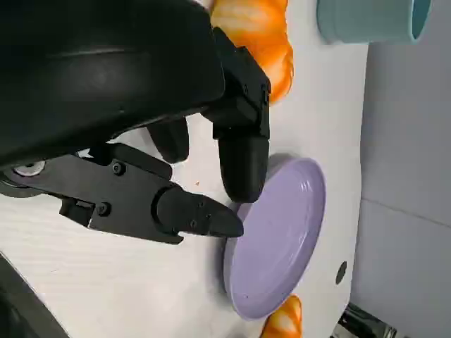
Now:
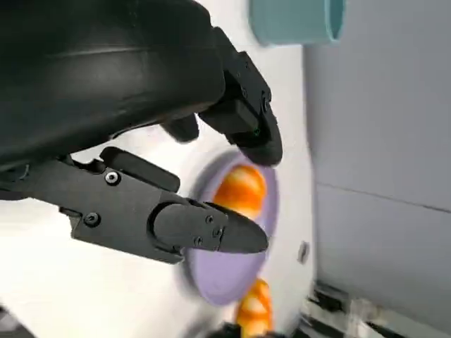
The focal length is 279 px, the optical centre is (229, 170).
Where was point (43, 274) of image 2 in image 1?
[79, 267]
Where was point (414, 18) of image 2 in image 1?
out of view
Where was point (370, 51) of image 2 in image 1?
out of view
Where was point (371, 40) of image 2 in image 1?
out of view
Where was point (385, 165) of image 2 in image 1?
out of view
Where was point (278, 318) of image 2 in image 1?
out of view
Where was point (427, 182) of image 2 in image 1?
out of view
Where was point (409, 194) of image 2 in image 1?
out of view
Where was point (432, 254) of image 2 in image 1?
out of view
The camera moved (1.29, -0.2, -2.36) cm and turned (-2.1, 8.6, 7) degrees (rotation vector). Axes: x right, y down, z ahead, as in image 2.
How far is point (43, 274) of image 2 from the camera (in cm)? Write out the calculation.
Same point in image 1: (79, 267)
Lens distortion: small
With the camera's turn undone = (79, 267) rotated by (2.1, -8.6, -7) degrees = (37, 286)
Disparity in y = 286 - 274 = 12 px
Pixels from centre = 286 - 170 = 116 px
Depth = (focal length * move down - pixels from centre * move ahead) / disparity = (279 * (-0.2) - 116 * (-2.36)) / 12 = (-55.8 - (-273.76)) / 12 = 217.96 / 12 = 18.2 cm
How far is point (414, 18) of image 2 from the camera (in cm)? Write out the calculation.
Same point in image 1: out of view, so can't triangulate
Depth ≈ 40.3 cm
